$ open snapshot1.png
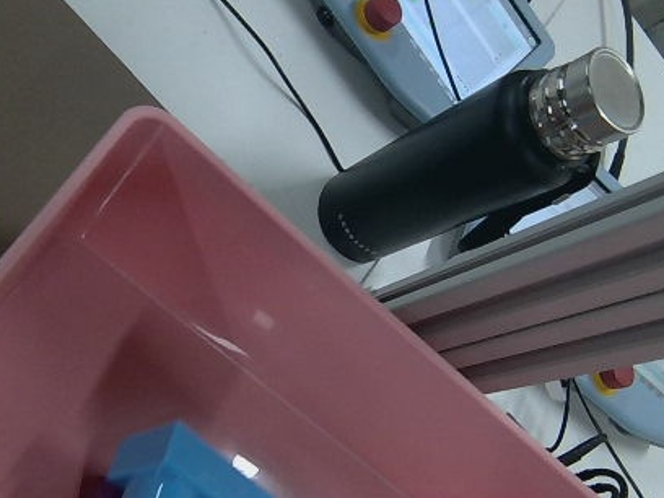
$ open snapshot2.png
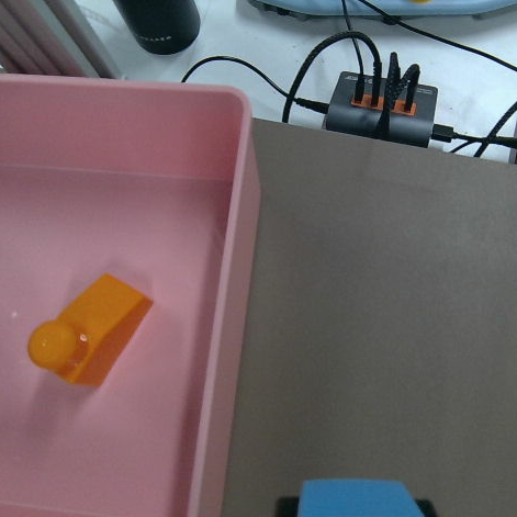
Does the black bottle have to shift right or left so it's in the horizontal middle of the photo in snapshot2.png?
right
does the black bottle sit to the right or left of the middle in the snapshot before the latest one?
right
